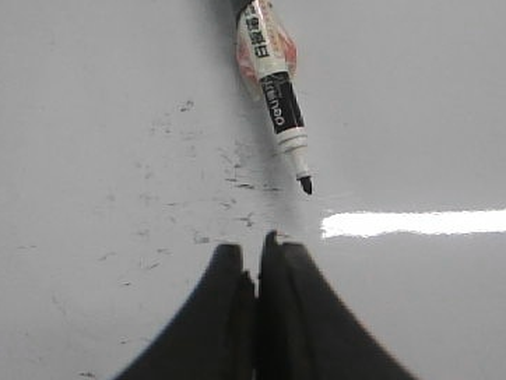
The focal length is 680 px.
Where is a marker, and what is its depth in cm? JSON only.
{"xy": [267, 52], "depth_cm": 32.3}
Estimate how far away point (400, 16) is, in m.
0.352
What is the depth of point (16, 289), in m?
0.331
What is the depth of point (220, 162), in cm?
34.0
